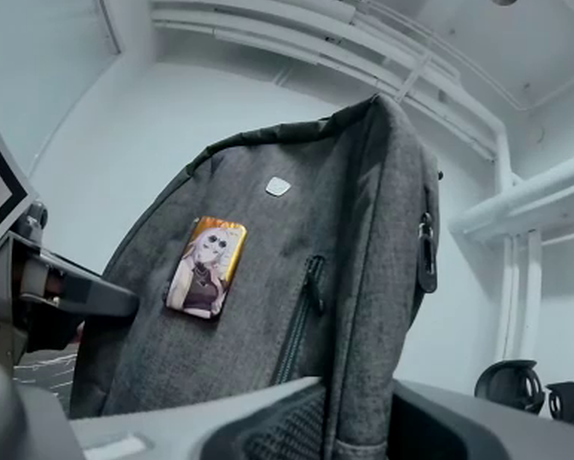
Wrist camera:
What is the distance between the camera and the point at column 543, row 313? A rough figure will do. 704mm
What is the distance between the camera and the backpack at column 287, row 262? A rough figure will do. 147mm
What is the distance between the camera and the small picture badge at column 207, row 268? A rough figure will do. 165mm
What is the distance between the camera and the point at column 479, row 185? A rough figure will do. 1551mm
